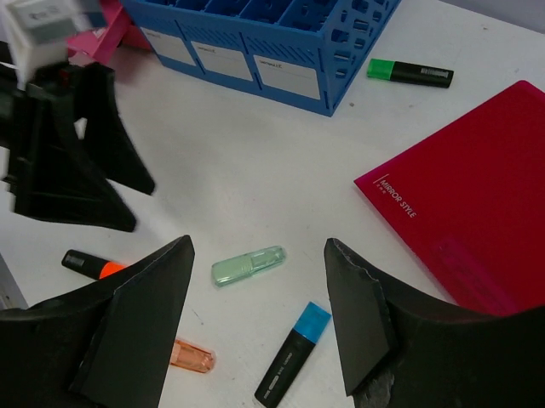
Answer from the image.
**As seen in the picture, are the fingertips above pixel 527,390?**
yes

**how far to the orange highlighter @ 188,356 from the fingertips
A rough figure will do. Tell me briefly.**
roughly 10 in

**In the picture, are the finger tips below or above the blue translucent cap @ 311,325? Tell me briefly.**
The finger tips appear above the blue translucent cap @ 311,325 in the picture.

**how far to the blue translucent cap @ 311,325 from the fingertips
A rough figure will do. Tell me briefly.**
roughly 8 in

